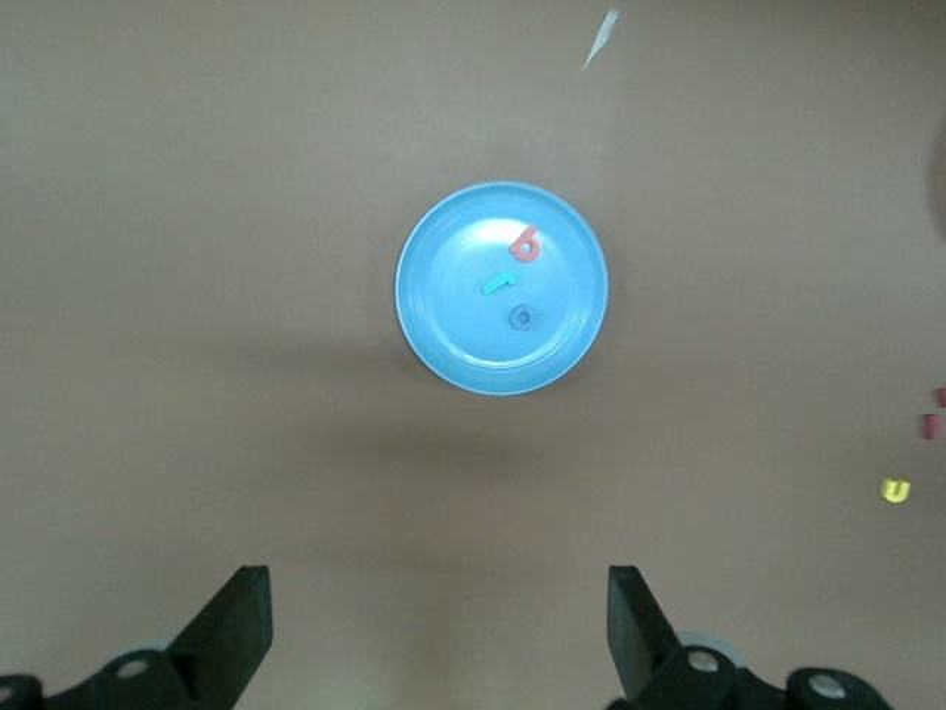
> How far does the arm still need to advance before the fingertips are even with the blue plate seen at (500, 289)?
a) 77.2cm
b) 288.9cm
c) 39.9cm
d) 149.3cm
c
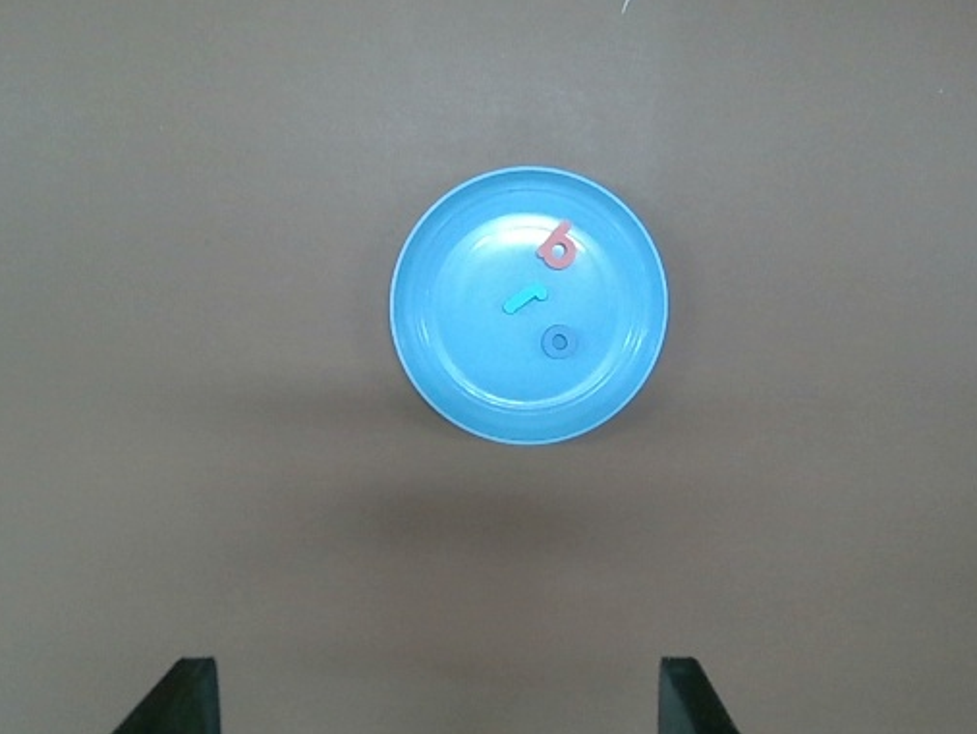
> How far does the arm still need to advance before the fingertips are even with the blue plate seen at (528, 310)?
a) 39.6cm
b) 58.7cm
a
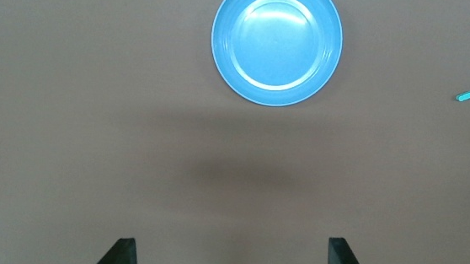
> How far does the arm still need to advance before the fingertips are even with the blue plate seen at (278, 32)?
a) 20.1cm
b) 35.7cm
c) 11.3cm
b
